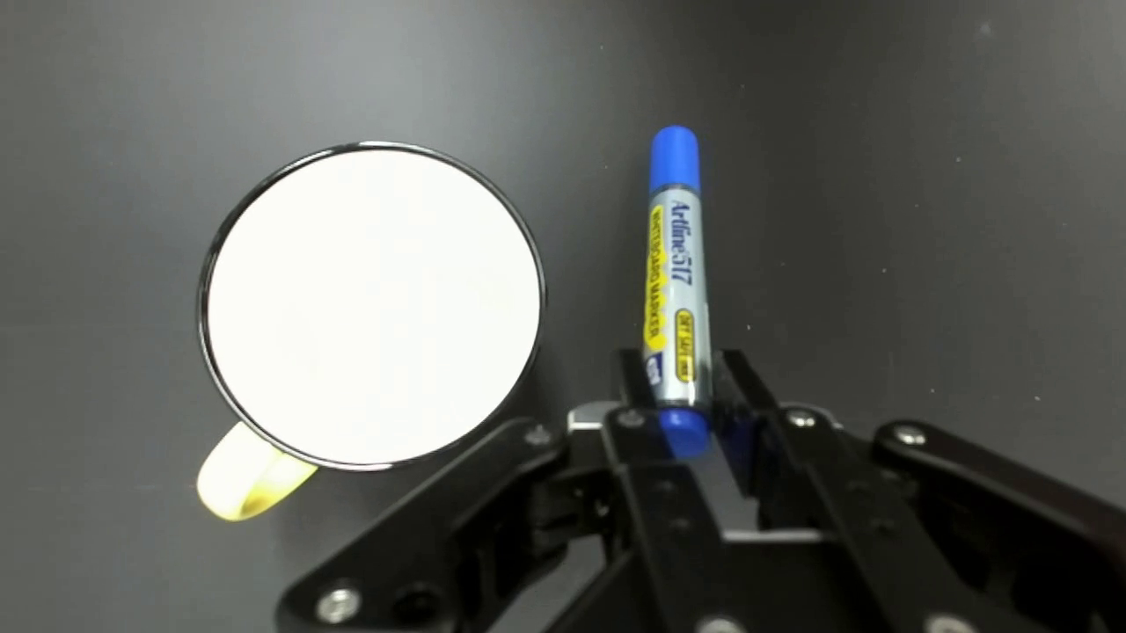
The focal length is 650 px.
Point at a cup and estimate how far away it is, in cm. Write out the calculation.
Pixel: (373, 297)
Edge pixels: (206, 361), (535, 248)
Apparent size = √((535 - 206)² + (361 - 248)²) = 348 px
Physical size ≈ 9.1 cm
Distance from the camera = focal length × physical size / apparent size = 650 × 9.1 / 348 = 17.0 cm
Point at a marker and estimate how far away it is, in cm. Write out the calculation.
Pixel: (678, 337)
Edge pixels: (646, 291), (705, 291)
Apparent size = 705 - 646 = 59 px
Physical size ≈ 1.8 cm
Distance from the camera = focal length × physical size / apparent size = 650 × 1.8 / 59 = 19.8 cm
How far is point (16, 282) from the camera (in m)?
0.253
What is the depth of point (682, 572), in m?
0.078
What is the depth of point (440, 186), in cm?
18.1
